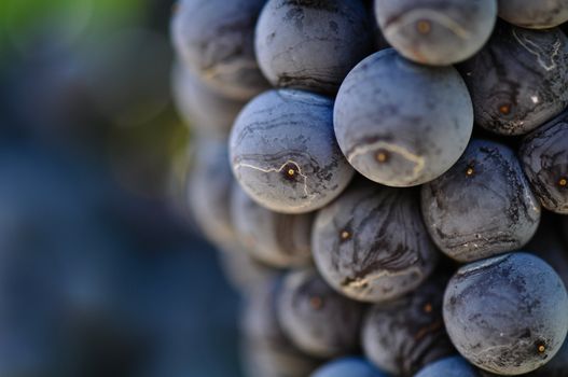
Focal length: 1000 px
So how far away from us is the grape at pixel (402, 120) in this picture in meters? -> 0.100
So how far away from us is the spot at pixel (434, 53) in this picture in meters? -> 0.098
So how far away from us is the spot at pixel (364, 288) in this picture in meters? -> 0.116
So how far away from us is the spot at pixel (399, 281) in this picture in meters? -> 0.115
